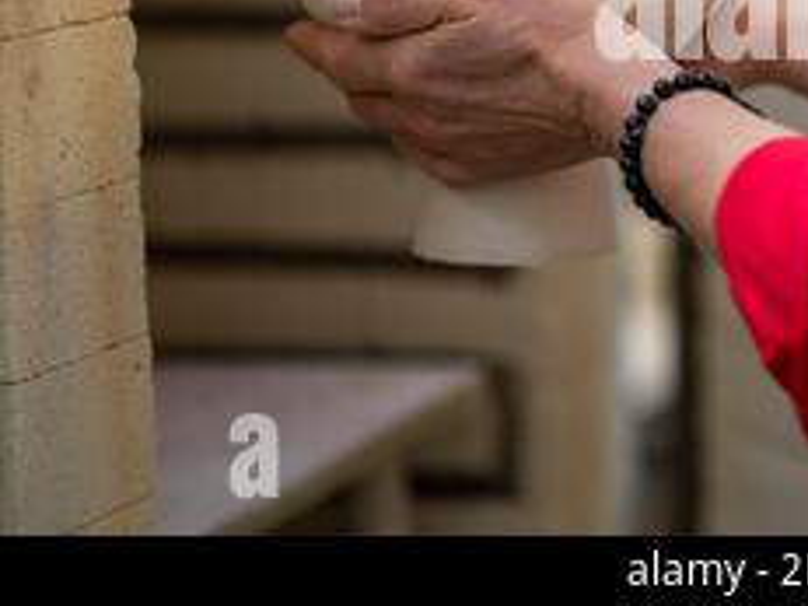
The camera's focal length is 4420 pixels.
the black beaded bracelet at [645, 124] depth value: 75.0 in.
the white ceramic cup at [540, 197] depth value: 83.6 in.
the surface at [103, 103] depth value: 78.1 in.
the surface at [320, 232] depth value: 105.4 in.
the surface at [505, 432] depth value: 105.5 in.
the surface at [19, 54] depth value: 75.7 in.
